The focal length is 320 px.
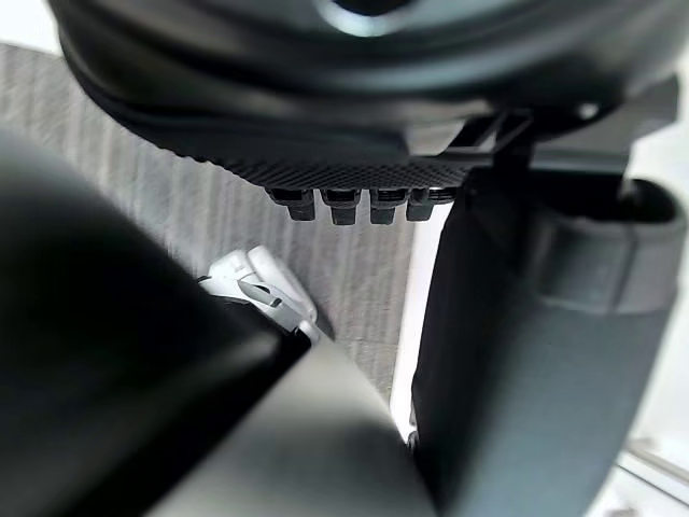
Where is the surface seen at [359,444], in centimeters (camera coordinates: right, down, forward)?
(0.0, 3.7, 7.1)

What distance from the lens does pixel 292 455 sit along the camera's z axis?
0.063 m

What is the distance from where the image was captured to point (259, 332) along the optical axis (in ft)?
0.315

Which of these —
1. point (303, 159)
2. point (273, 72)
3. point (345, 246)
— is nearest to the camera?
point (273, 72)

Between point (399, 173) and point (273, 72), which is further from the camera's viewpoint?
point (399, 173)

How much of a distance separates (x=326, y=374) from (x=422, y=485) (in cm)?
3.3

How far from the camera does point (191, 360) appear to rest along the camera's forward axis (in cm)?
6.5

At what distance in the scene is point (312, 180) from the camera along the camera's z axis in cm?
8.9

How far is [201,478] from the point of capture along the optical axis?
0.177 ft

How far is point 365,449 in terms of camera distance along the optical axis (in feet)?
0.230

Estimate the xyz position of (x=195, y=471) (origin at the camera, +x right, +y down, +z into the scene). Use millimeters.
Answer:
(-26, 31, 50)

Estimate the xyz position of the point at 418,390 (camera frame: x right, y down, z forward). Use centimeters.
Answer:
(1.3, 2.6, 7.1)

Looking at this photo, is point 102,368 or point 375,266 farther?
point 375,266

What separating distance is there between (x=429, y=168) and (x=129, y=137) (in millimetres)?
684

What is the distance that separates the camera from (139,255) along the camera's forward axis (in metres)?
0.075

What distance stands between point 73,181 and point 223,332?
0.052 metres

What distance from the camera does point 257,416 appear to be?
0.213 feet

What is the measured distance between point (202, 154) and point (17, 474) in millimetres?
59

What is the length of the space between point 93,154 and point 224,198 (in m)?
0.220

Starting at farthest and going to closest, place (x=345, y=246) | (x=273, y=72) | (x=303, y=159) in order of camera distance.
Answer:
(x=345, y=246), (x=303, y=159), (x=273, y=72)

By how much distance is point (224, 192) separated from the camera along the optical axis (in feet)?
2.014

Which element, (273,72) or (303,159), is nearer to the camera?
(273,72)

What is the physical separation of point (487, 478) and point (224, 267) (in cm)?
62.0
